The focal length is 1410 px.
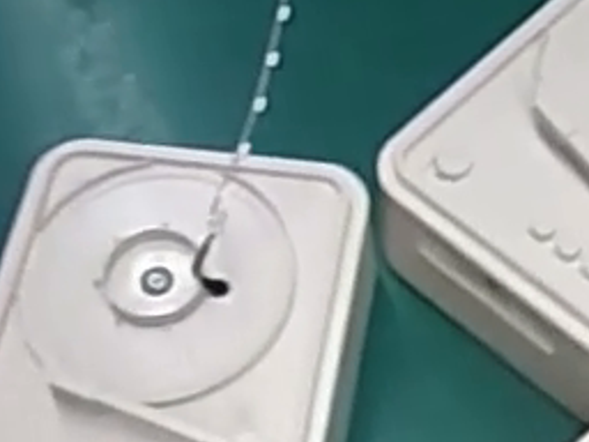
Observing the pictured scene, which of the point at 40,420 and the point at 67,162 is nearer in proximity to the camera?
the point at 40,420

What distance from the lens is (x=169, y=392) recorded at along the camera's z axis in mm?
358

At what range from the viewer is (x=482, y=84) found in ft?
1.314

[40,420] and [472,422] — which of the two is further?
[472,422]

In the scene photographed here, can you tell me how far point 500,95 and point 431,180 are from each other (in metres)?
0.032

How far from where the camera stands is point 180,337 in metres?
0.369

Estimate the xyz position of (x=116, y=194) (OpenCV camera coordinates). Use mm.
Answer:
(-50, -7, 394)

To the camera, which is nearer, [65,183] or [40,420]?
[40,420]

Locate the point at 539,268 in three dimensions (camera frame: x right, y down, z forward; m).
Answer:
(0.065, 0.013, 0.372)

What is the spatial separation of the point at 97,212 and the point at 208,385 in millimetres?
63

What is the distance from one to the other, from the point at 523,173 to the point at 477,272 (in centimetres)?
3.0

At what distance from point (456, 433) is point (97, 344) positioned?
0.110m

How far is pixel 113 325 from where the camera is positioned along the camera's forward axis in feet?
1.219

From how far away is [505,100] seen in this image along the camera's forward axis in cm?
39.4

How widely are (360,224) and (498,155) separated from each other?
4.4cm

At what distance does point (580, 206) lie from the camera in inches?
14.74

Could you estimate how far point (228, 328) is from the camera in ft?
1.226

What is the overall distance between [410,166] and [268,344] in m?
0.064

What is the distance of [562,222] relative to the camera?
0.374 m

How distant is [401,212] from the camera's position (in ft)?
1.283

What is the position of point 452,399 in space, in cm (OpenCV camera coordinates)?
(4.6, 5.3, 41.4)
